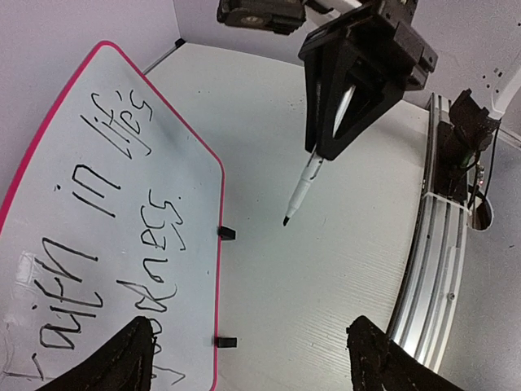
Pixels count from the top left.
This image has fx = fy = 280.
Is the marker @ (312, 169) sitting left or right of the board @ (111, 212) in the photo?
right

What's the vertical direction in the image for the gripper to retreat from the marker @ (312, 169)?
down

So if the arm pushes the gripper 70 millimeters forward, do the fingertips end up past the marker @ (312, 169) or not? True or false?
false

